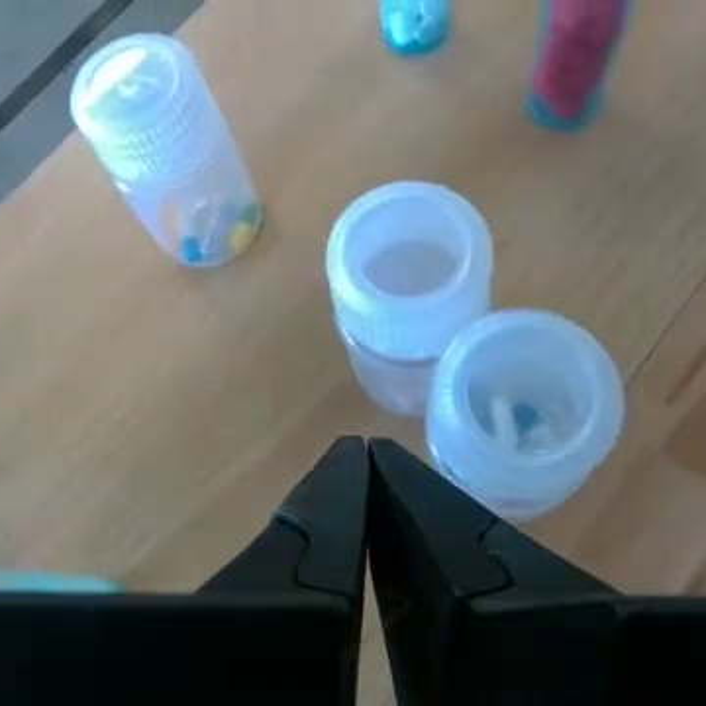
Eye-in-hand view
Suppose a camera move to centre the bottle near (150, 120) is too small. Which side of centre will the bottle near (150, 120) still be on, right or left?
left
If objects are stored in an array ordered by image column, with index 0 at the left, which gets the last index: the bottle near (150, 120) or the white cap near (412, 238)?
the white cap
Which has less clearance from the photo's bottom edge, the white cap near (412, 238) or the bottle near (150, 120)?
the white cap
If a level laser beam moves downward across the image from its top, which of the bottle near (150, 120) or the white cap near (412, 238) does it cross first?
the bottle
